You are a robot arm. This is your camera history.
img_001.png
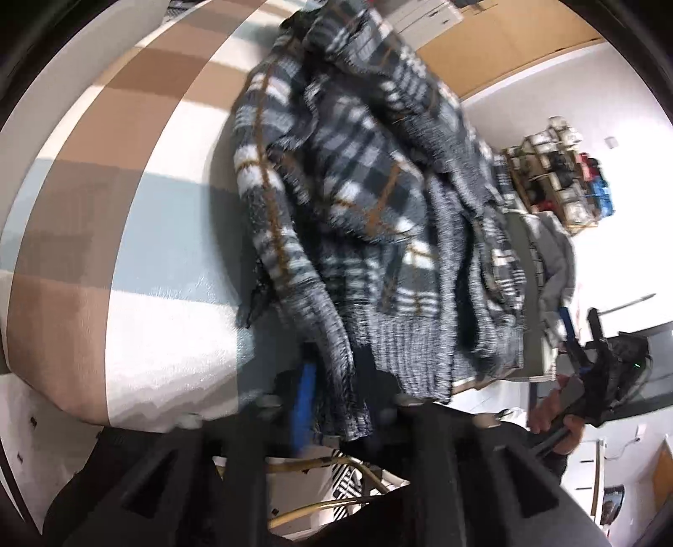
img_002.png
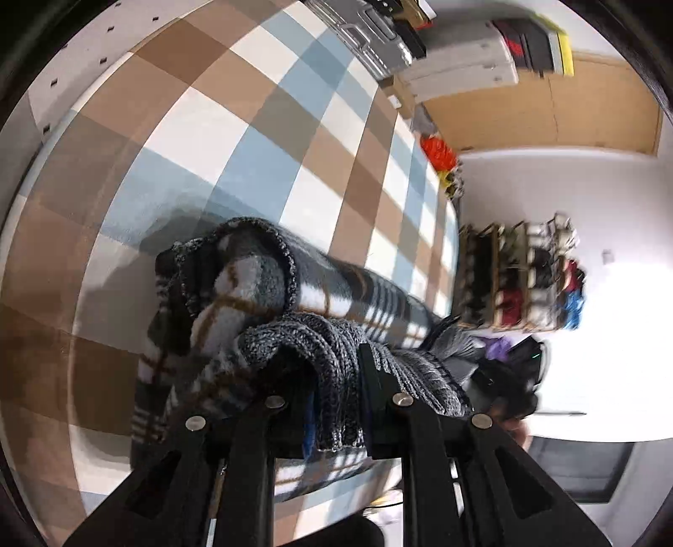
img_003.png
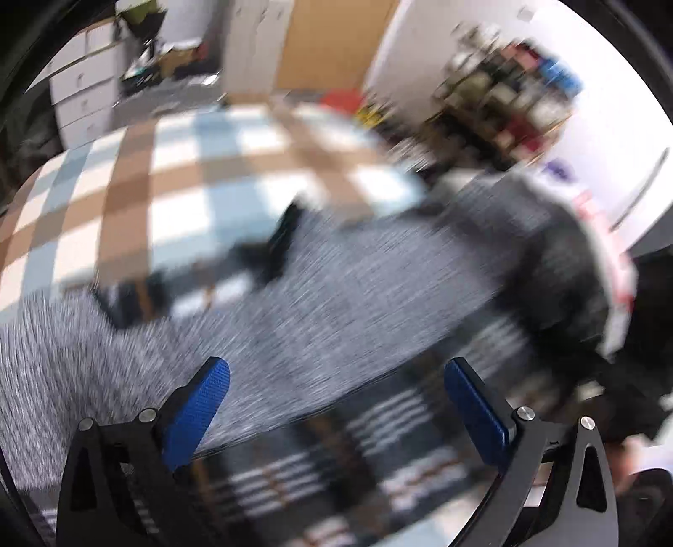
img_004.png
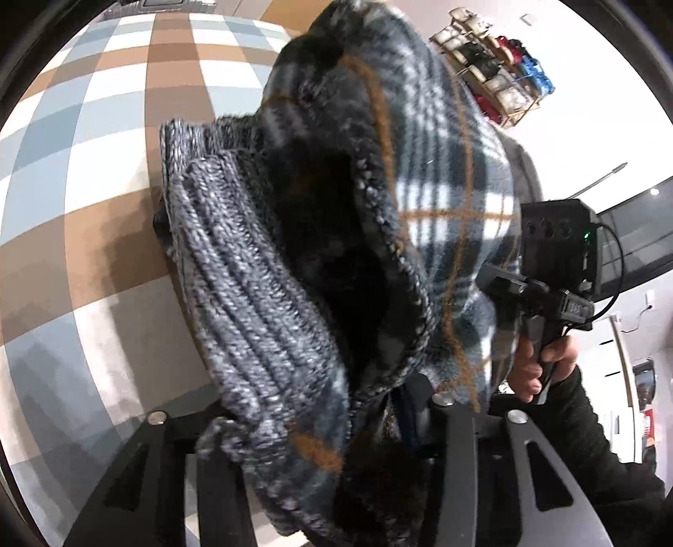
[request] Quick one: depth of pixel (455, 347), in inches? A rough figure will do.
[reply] approx. 4 in
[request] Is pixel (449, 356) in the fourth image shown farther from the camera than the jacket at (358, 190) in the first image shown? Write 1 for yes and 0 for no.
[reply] 0
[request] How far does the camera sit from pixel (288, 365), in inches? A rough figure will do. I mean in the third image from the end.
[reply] approx. 4 in
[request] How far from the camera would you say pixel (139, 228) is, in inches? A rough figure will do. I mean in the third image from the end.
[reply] approx. 5 in
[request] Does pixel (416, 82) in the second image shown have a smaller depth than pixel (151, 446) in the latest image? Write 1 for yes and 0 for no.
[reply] 0
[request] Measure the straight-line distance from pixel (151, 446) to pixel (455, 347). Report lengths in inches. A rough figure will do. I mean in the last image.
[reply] approx. 5 in
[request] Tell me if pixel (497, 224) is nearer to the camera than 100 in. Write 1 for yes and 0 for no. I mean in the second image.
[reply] 1
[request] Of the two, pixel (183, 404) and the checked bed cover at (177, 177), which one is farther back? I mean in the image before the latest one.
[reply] the checked bed cover at (177, 177)
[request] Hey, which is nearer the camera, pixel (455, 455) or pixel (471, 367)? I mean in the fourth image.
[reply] pixel (455, 455)
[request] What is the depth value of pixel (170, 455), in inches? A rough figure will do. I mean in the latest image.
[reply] approx. 2 in
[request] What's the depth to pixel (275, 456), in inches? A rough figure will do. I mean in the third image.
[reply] approx. 6 in
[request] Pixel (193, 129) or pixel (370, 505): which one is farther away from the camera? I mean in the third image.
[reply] pixel (193, 129)
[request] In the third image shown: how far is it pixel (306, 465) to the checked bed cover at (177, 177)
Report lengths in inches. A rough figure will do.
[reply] approx. 13 in
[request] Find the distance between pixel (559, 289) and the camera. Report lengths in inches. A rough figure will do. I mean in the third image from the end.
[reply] approx. 40 in
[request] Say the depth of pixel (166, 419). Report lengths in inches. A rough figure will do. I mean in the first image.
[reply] approx. 3 in
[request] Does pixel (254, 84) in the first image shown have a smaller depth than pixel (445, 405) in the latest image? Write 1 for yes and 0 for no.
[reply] 0
